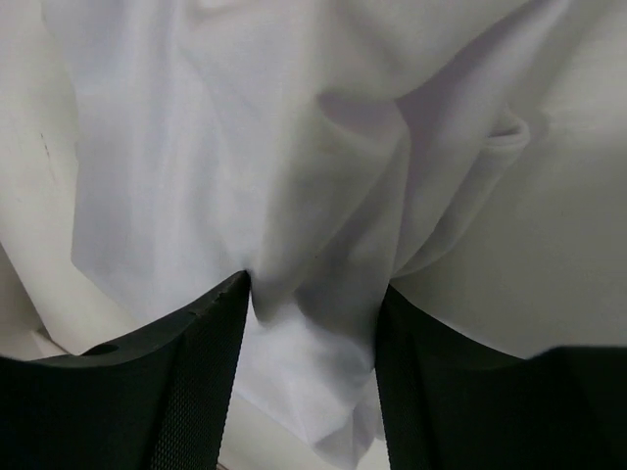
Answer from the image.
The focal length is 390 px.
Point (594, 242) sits 100 mm from the camera.
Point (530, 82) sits 95 mm from the camera.
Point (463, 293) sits 129 mm from the camera.
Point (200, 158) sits 147 mm from the camera.
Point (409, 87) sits 96 mm from the camera.
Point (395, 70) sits 94 mm from the camera.
